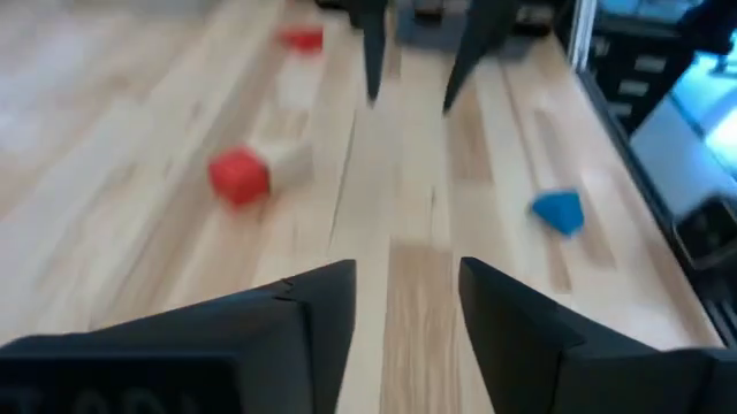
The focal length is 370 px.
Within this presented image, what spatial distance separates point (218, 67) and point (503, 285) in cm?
40.7

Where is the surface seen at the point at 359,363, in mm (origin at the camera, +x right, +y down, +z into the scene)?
(-7, 89, 216)

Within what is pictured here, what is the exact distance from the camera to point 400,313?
24.0 cm

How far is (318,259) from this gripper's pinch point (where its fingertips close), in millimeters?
158

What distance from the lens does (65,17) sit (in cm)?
42.4

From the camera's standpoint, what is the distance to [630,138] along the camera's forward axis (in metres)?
0.406

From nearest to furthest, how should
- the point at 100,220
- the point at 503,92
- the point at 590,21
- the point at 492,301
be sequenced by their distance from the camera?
the point at 492,301 < the point at 100,220 < the point at 503,92 < the point at 590,21

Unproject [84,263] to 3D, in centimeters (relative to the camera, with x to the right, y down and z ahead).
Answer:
(-18.4, 3.4, 23.6)

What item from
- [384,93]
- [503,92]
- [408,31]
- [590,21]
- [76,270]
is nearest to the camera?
[76,270]

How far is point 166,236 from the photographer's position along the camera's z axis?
0.841 ft

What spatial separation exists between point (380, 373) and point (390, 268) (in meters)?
0.072

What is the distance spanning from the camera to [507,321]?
74 millimetres

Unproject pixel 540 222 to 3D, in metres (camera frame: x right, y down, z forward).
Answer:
(0.139, 0.009, 0.308)

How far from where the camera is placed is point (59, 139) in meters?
0.302

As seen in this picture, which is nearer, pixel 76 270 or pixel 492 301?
pixel 492 301

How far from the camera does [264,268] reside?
0.249m

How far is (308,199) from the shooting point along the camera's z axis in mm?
293

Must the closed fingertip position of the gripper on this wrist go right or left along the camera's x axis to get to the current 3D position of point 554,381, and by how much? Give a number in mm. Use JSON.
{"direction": "right", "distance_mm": 19}

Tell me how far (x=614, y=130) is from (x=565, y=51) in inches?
7.35

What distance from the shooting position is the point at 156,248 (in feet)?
0.816

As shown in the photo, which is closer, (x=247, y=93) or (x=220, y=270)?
(x=220, y=270)

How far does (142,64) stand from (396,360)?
386 millimetres

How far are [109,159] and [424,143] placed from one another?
267 mm

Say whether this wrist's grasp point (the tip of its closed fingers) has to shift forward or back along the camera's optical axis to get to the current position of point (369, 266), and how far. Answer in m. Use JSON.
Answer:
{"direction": "forward", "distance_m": 0.150}

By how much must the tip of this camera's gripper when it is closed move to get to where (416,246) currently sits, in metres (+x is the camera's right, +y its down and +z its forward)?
(0.022, 0.007, 0.166)

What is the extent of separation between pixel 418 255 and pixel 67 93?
351 millimetres

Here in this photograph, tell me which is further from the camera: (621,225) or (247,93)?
(247,93)
